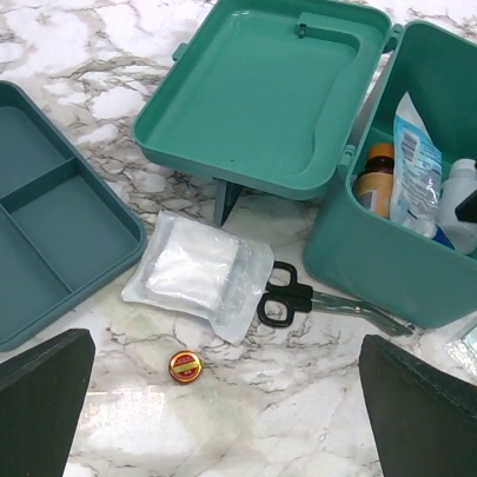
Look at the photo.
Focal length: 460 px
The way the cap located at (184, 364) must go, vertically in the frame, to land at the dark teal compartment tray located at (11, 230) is up.
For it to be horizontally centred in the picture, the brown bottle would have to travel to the left.
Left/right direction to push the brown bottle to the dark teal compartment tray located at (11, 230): left.
